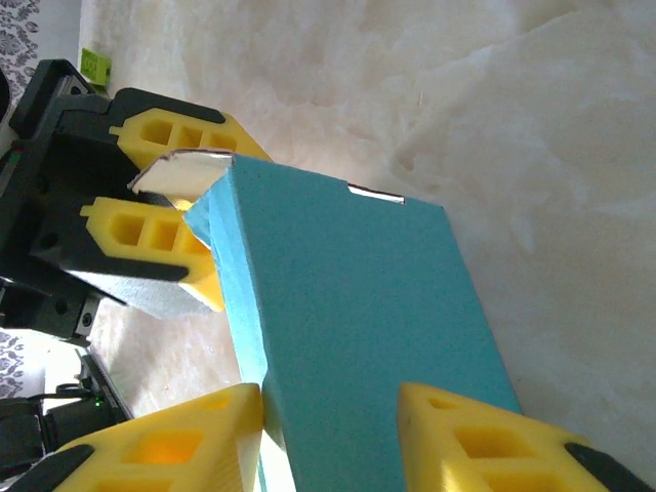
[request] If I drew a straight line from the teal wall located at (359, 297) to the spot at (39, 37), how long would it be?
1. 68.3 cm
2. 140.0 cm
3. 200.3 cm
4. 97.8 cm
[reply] 1.
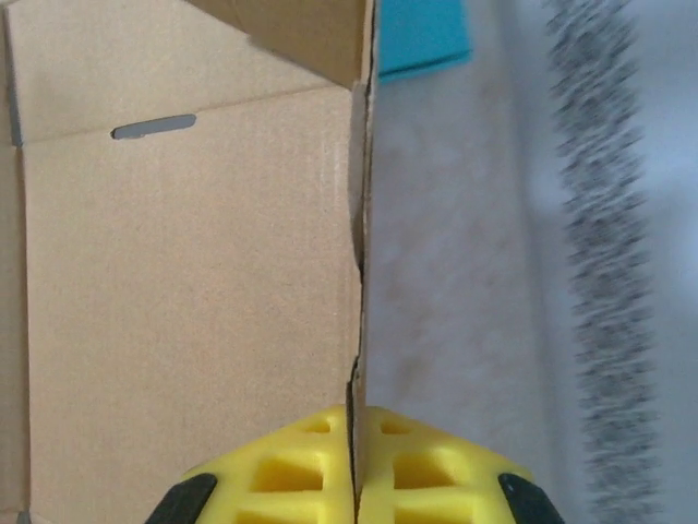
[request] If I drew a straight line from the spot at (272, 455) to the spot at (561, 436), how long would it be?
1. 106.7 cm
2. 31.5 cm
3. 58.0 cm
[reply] 3.
